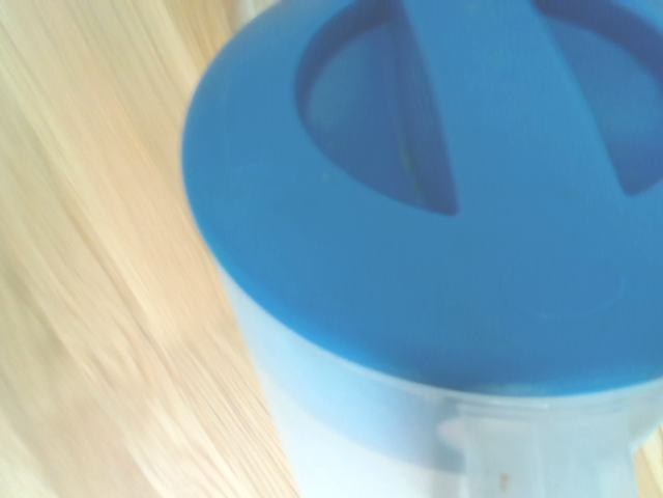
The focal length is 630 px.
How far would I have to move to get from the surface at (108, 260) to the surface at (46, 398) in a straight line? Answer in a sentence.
It comes to 9.6 cm.
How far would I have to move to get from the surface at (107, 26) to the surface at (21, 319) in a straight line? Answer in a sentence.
It comes to 19.0 cm.
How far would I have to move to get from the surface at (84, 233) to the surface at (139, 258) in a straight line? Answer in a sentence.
It comes to 3.7 cm.
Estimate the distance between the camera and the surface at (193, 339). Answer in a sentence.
Its depth is about 41.5 cm.
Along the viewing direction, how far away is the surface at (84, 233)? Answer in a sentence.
I'd say 40.0 cm.
